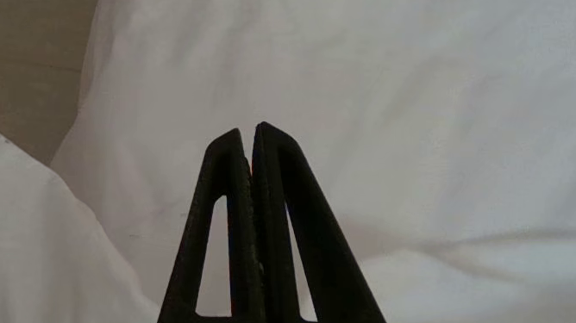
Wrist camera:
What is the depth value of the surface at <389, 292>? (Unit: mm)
About 325mm
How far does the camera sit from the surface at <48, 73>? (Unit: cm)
About 96.7cm
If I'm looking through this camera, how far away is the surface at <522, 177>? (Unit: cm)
About 37.9cm
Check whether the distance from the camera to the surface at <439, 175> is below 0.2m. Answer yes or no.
No
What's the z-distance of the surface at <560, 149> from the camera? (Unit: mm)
About 395mm
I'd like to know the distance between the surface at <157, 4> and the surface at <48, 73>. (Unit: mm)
About 669mm
